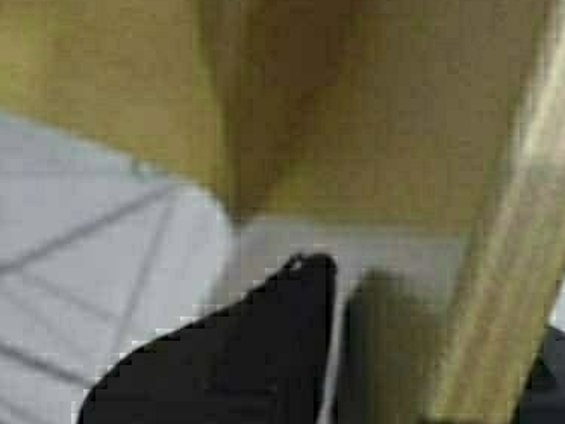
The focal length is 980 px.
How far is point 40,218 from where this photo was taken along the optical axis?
3.860 ft

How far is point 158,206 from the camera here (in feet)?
3.64

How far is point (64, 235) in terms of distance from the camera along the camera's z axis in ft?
3.87

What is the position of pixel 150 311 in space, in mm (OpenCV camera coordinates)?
(-159, 121, 1213)

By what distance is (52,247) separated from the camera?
119.7cm

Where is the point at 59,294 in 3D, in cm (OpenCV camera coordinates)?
(-27.3, 10.3, 124.3)

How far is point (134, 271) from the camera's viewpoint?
1.18 metres

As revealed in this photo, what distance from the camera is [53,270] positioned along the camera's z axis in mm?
1222

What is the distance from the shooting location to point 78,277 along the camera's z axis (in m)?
1.22

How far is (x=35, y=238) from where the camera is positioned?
1198 millimetres

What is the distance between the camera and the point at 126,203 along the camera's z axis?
3.681ft
